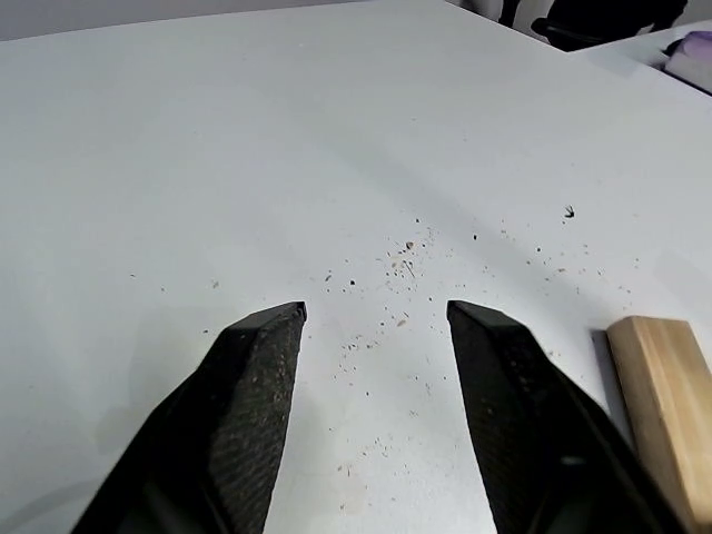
Measured from the camera, pixel <644, 184> sits behind pixel <343, 384> by 136 mm.
The z-distance from the camera to pixel <640, 448> is 144 mm.
As the crow flies, pixel <632, 213> to pixel <35, 505> is 364 mm.
Between pixel <35, 505> and pixel <632, 213>, the nearer to the camera turns out to be pixel <35, 505>.
Along the camera's viewing axis, pixel <553, 330> is 179 mm out.
The z-distance from the camera to pixel <602, 333> is 182 mm.
